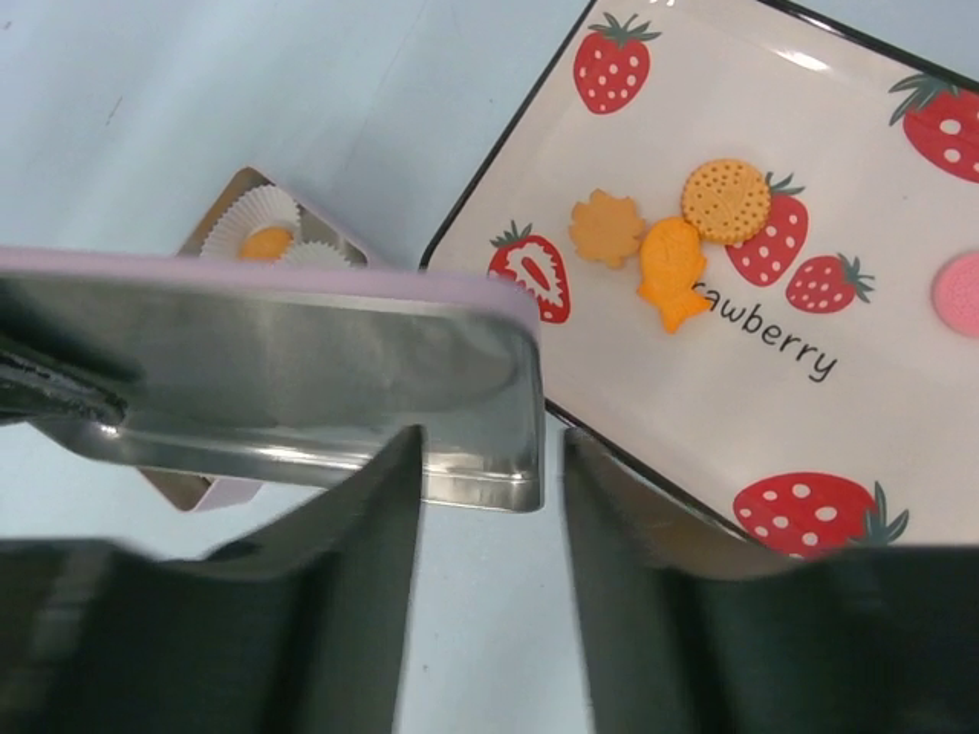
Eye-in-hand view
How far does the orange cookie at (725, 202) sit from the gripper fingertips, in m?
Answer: 0.247 m
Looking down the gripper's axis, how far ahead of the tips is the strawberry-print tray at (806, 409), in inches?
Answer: 4.1 in
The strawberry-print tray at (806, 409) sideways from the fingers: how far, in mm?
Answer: 168 mm right
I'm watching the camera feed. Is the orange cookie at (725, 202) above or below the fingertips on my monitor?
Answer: above
